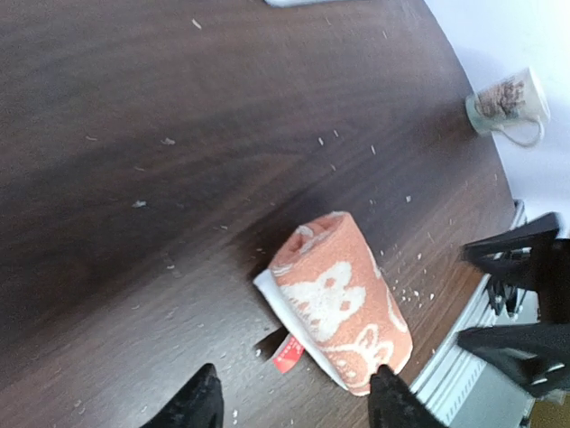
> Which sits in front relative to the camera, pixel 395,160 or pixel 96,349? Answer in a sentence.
Pixel 96,349 is closest.
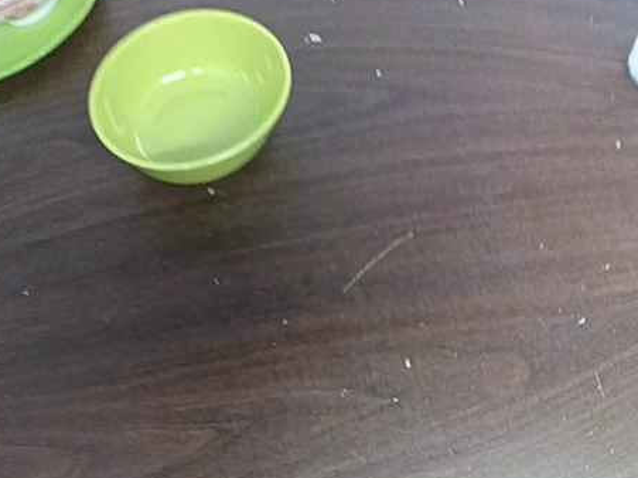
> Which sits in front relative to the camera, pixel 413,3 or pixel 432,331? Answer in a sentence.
Pixel 432,331 is closest.
